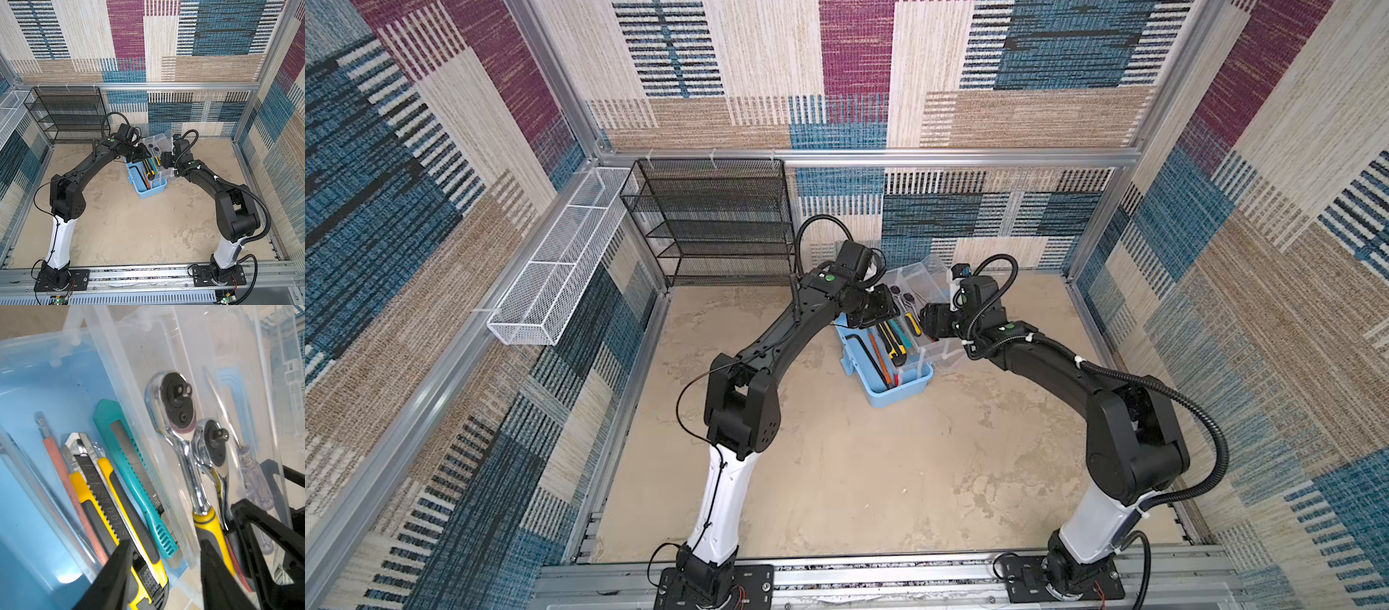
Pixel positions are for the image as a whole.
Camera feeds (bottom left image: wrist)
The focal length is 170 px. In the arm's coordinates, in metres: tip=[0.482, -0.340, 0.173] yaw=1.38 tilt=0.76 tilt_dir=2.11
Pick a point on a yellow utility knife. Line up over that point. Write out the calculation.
Yellow utility knife: at (111, 506)
Going straight down, the gripper lands at: (124, 521)
Error right in the picture ~ -0.010 m
Error up in the picture ~ 0.012 m
Picture right, in the arm's axes = (cos(yaw), sin(yaw)) = (cos(1.38), sin(1.38)) = (0.190, 0.982)
Picture up, in the arm's axes = (-sin(yaw), cos(yaw)) = (-0.982, 0.190)
Move = error right * picture right + error up * picture up = -0.010 * (0.190, 0.982) + 0.012 * (-0.982, 0.190) = (-0.014, -0.008) m
New position = tip + move = (0.482, -0.340) + (-0.014, -0.008) = (0.468, -0.348) m
Length of the move = sqrt((-0.014)**2 + (-0.008)**2) = 0.016 m
Lined up before the move (within 0.02 m)? 0.016 < 0.02, so yes
